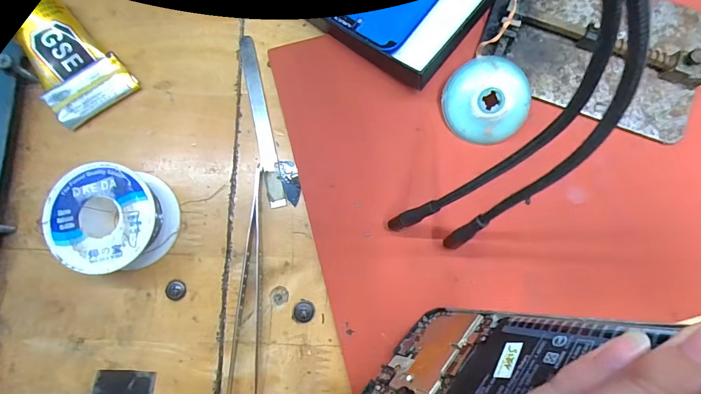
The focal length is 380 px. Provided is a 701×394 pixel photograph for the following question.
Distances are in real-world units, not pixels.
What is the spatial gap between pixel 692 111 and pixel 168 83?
0.29 m

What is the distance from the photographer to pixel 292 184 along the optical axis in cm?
21.3

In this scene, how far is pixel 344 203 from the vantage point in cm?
20.5

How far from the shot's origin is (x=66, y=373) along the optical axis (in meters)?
0.20

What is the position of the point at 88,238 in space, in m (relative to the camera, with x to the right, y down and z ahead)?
(-0.126, 0.020, 0.182)

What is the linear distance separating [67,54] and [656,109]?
0.32 m

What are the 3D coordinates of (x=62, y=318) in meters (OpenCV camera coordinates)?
(-0.157, 0.066, 0.206)

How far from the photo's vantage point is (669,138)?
20.2 cm

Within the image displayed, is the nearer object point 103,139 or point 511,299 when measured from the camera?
point 511,299

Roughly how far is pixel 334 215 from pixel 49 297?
0.16 m

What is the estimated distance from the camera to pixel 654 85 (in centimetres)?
20.6

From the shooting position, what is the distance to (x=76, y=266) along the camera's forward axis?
0.589ft

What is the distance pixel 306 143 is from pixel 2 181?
0.17 meters

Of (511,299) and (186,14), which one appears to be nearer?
(511,299)

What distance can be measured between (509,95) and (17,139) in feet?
0.88

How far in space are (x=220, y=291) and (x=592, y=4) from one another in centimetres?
26.1

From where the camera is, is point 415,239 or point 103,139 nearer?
point 415,239

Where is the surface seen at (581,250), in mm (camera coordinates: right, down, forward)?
(121, 28, 199)

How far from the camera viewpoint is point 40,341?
203 millimetres

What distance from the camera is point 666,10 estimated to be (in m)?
0.21

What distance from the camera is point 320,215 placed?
8.11 inches
